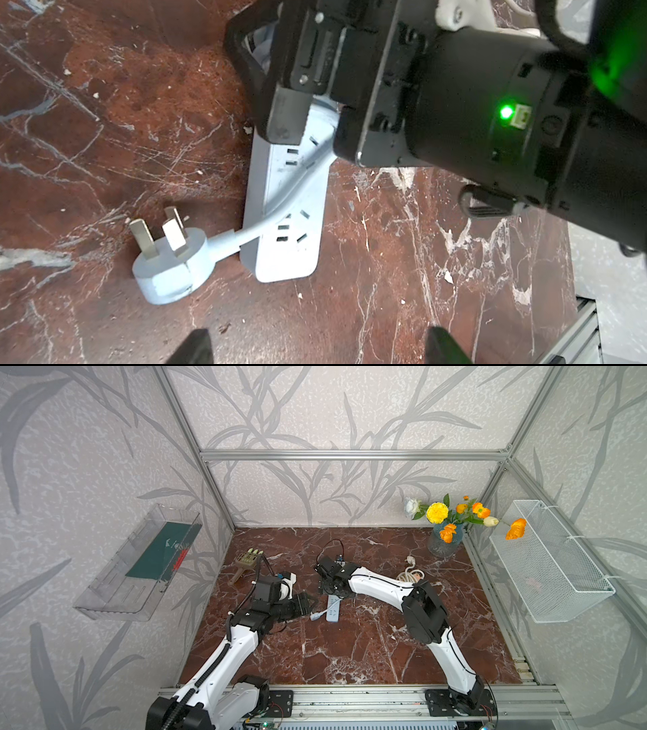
Prompt: What forward distance along the gripper's pointing direction separates the fingertips from the plug near column 170, row 263? A rough figure will do.
Response: 7 centimeters.

Prompt: Tell me whether the plug near column 170, row 263 sits left of the fingers.
Response: Yes.

